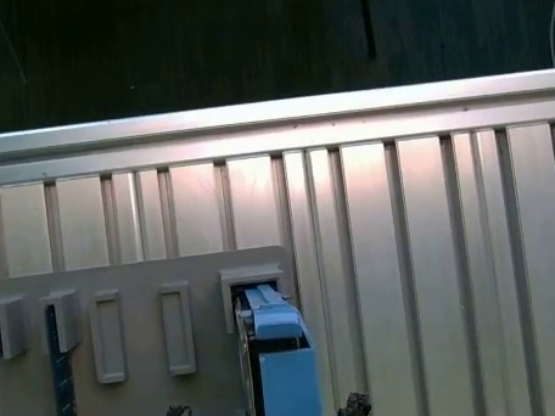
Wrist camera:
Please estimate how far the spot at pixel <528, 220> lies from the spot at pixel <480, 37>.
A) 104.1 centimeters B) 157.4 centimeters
A)
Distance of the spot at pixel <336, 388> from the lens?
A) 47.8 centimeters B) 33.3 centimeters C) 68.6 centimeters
B)
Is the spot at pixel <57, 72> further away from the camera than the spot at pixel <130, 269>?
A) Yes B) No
A)
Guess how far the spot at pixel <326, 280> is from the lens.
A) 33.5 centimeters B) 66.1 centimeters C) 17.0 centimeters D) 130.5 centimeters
A)
